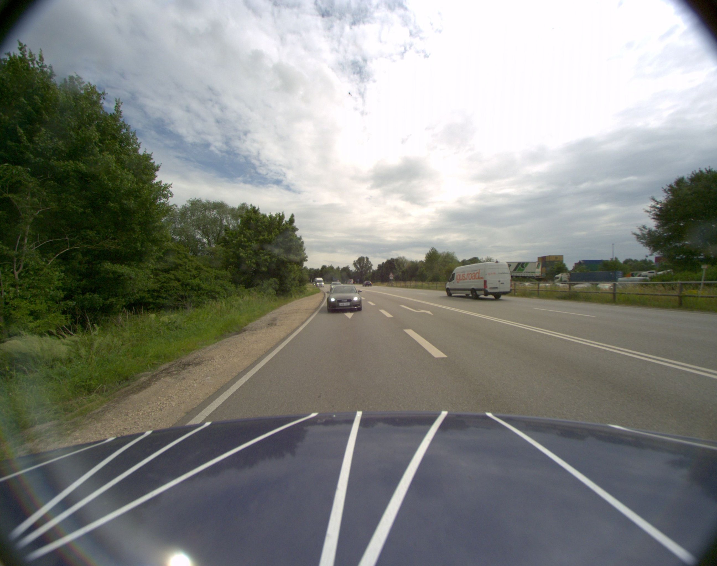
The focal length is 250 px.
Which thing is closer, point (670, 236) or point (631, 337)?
point (631, 337)

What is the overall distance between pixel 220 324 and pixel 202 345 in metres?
3.40

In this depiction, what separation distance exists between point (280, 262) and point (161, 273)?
10.5 meters

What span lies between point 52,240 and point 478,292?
20508mm

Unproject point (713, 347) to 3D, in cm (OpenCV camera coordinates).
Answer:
(777, 135, 553)

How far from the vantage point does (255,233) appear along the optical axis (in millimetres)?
25887

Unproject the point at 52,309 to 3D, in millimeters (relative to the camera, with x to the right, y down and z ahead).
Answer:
(-8413, 643, 6894)

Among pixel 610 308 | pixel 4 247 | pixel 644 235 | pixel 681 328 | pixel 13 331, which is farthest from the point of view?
pixel 644 235

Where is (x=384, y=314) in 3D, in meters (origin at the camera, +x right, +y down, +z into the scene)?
(1.23, 1.43, 12.78)

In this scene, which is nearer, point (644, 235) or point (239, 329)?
point (239, 329)

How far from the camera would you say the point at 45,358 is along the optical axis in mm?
4594

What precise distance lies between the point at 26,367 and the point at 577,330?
12954 millimetres

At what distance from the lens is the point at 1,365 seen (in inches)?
174

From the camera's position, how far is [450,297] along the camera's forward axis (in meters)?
22.0

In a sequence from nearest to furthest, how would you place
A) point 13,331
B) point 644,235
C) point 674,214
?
point 13,331 → point 674,214 → point 644,235

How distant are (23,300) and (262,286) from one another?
20.7 metres

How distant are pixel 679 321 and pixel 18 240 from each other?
66.3 feet

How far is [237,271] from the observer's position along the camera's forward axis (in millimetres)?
24181

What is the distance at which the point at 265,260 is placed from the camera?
23303 mm

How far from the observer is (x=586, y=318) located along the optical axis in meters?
9.74

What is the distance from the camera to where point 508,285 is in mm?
15391

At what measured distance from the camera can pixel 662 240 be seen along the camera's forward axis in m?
27.5

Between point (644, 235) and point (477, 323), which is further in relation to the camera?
point (644, 235)
